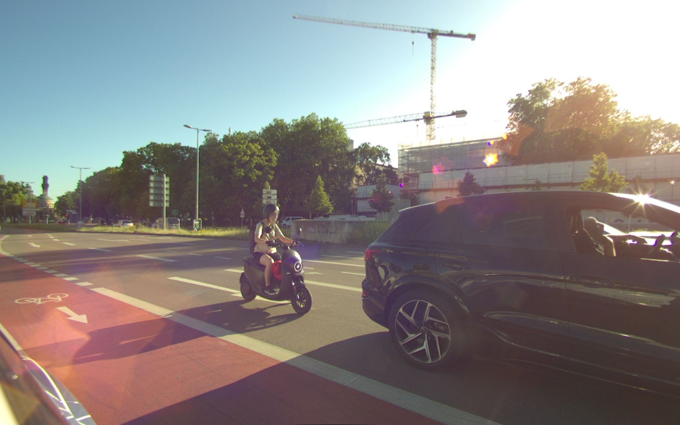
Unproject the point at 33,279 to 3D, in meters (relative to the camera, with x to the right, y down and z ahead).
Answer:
(-7.44, 1.64, 8.73)

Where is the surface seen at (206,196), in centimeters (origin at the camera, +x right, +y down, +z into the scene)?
(-2508, -274, 6896)

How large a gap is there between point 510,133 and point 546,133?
894 cm

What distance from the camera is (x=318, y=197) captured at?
4104 cm

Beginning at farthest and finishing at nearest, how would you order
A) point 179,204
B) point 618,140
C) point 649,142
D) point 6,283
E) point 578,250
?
point 179,204
point 649,142
point 618,140
point 6,283
point 578,250

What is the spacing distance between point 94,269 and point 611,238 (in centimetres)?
1194

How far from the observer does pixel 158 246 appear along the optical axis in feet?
61.2

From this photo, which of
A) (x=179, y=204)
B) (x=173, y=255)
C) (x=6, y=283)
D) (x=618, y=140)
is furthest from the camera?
(x=179, y=204)

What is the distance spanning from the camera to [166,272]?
9.65m

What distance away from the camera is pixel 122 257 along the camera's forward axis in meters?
13.7

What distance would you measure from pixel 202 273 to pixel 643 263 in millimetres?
8993

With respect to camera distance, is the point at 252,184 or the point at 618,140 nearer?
the point at 618,140

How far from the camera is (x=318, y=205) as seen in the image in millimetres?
40557

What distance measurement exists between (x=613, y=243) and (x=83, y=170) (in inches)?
2339

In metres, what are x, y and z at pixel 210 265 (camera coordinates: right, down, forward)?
(-3.86, 1.64, 10.95)

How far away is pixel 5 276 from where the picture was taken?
9.49 meters

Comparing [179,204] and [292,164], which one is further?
[292,164]

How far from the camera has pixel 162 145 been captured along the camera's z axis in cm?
7510

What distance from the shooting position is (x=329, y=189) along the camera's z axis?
77207mm

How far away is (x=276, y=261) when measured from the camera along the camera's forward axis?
19.1 feet

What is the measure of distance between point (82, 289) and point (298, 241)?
5.11m

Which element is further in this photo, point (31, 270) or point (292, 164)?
point (292, 164)

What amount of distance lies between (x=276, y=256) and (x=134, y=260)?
928 centimetres
